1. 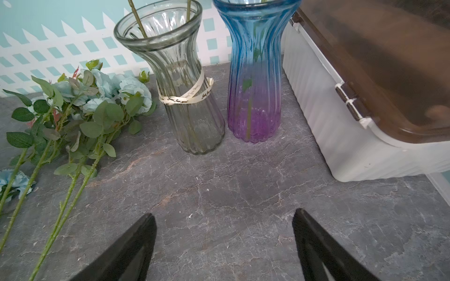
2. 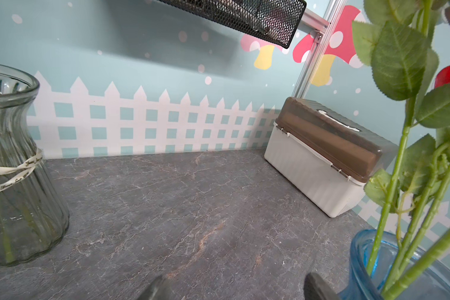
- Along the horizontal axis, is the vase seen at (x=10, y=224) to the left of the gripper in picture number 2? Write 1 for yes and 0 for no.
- 1
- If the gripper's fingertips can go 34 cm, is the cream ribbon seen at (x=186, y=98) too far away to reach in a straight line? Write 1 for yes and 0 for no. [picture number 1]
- 0
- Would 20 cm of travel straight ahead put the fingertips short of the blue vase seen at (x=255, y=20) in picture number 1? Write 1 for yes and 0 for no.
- 0
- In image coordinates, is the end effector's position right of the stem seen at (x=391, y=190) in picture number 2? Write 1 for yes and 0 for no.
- 0
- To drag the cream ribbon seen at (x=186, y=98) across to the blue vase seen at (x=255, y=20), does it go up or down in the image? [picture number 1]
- Up.
